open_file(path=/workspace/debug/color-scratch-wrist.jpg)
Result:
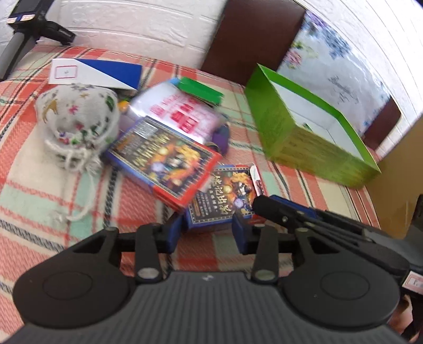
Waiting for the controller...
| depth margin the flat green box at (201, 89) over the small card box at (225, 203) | 6 centimetres. |
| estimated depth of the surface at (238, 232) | 11 centimetres. |
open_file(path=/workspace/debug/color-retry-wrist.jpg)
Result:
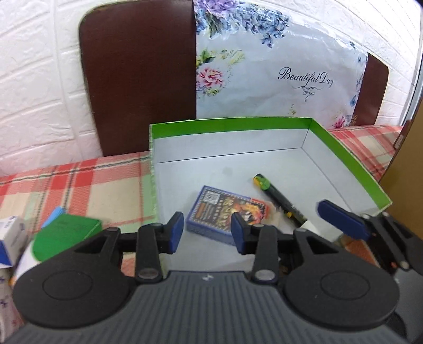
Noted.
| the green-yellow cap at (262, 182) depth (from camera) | 26 centimetres. |
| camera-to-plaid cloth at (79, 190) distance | 25 centimetres. |
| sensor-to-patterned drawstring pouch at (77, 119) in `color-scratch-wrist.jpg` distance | 13 centimetres. |
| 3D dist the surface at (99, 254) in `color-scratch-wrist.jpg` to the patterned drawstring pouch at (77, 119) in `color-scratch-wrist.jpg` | 11 centimetres. |
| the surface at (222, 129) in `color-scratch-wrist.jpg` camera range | 22 centimetres. |
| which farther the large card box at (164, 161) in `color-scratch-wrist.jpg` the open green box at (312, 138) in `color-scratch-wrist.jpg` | The open green box. |
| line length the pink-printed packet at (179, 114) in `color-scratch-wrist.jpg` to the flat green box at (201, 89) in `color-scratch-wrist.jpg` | 5 centimetres. |
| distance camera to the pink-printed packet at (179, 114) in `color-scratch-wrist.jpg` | 20 centimetres. |
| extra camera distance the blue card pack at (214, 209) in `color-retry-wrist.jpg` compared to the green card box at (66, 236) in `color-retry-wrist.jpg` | 6 centimetres. |
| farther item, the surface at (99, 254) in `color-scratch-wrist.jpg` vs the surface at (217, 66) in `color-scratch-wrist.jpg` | The surface at (217, 66) in `color-scratch-wrist.jpg`. |
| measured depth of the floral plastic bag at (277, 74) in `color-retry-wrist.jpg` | 31 centimetres. |
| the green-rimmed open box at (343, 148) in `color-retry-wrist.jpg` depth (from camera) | 25 centimetres. |
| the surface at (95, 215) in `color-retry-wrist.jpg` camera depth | 22 centimetres. |
